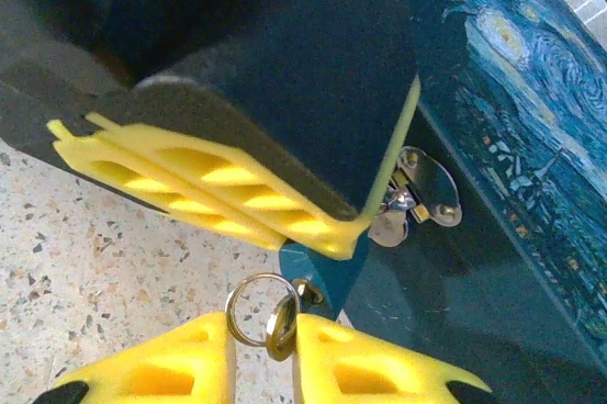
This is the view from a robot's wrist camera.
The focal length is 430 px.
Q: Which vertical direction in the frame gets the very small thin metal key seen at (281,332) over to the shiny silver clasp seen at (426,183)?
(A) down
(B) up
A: (B) up
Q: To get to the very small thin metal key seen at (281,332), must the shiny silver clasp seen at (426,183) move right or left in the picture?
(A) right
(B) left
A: (B) left
